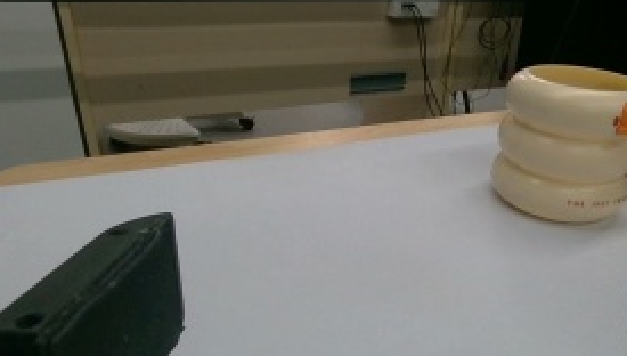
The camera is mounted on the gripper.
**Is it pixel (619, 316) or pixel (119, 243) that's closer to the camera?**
Pixel (119, 243)

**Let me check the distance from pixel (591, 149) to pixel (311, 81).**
132.2 centimetres

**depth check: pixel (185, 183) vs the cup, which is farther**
Pixel (185, 183)

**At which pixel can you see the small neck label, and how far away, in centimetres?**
Not visible

